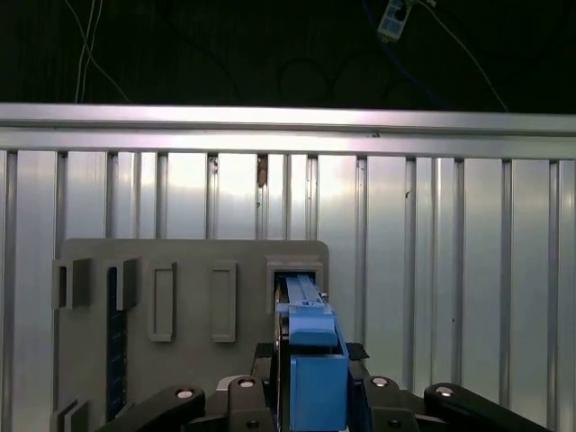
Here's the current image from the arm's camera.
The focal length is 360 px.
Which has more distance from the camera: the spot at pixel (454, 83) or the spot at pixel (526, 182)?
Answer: The spot at pixel (454, 83).
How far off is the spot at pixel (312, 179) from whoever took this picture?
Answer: 29.0 centimeters.
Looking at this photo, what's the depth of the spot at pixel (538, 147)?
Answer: 29.0 centimeters.
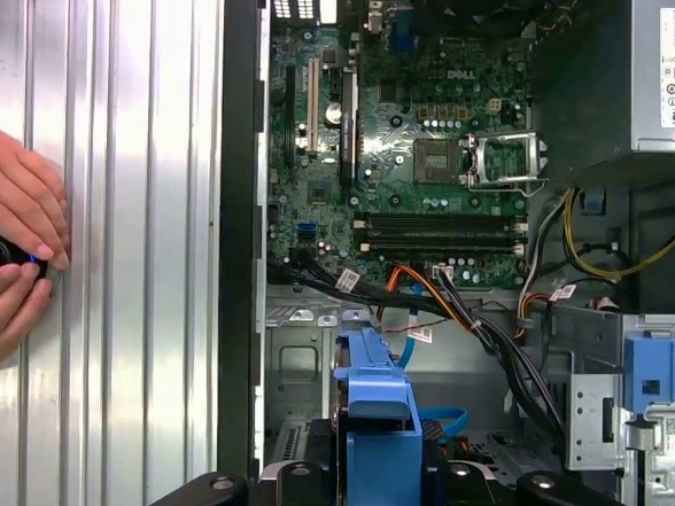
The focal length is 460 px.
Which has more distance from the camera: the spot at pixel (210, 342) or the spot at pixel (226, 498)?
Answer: The spot at pixel (210, 342).
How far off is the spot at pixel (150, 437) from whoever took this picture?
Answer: 43.7 centimeters.
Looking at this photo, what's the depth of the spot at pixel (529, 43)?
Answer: 43.1 centimeters.
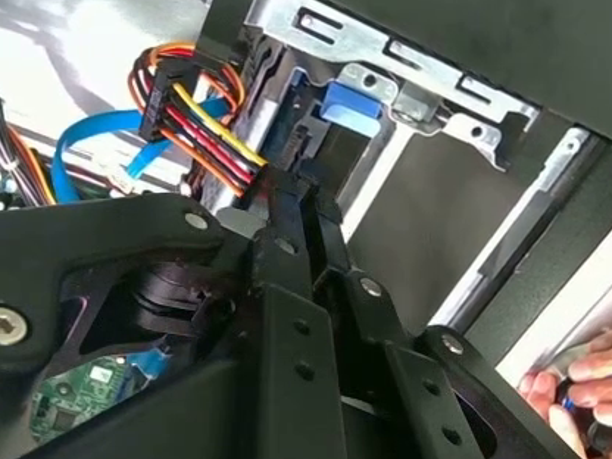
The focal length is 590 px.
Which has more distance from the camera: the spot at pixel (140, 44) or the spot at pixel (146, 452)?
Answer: The spot at pixel (140, 44).
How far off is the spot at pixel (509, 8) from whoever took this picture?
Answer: 14.6 centimeters.
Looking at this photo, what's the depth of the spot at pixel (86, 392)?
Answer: 39.4 centimeters.
